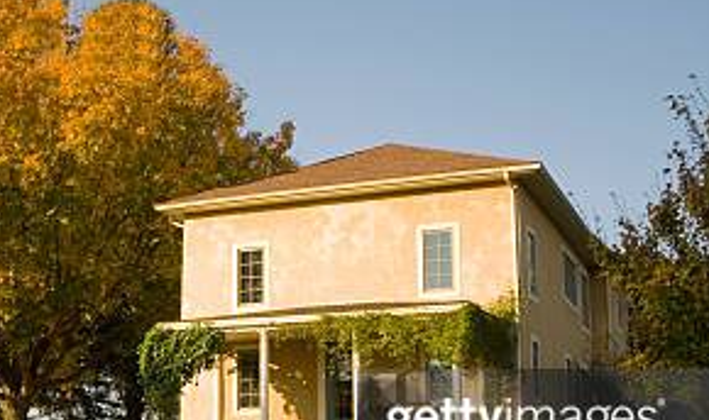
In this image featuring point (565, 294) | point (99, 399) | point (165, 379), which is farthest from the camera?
point (99, 399)

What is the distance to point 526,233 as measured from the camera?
29.8 meters

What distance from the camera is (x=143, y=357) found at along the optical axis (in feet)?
95.6

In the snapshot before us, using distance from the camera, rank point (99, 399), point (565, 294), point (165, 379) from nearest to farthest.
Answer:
1. point (165, 379)
2. point (565, 294)
3. point (99, 399)

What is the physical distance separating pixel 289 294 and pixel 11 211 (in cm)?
1020

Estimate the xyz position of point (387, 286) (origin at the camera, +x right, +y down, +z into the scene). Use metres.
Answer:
(0.77, 1.82, 29.60)

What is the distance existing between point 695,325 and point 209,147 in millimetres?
23212

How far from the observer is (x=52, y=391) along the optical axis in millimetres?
46615

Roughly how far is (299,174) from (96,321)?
1166cm

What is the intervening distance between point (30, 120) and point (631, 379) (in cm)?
2269

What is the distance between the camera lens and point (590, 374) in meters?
31.4

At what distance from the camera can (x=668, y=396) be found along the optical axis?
18533 mm

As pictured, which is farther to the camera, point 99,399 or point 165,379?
point 99,399

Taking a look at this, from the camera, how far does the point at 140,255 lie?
38.5 metres

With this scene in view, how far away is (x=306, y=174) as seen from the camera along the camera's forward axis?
1260 inches

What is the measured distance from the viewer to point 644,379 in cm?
1853

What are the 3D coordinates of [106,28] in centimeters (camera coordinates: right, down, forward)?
(-810, -596, 4059)

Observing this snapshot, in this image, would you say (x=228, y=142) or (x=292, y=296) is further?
(x=228, y=142)

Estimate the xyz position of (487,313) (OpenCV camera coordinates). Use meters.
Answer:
(2.94, 2.32, 28.05)

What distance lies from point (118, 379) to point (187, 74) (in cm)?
1203

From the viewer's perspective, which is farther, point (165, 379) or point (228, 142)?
point (228, 142)

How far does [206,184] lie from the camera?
38564mm

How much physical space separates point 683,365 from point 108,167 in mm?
22296
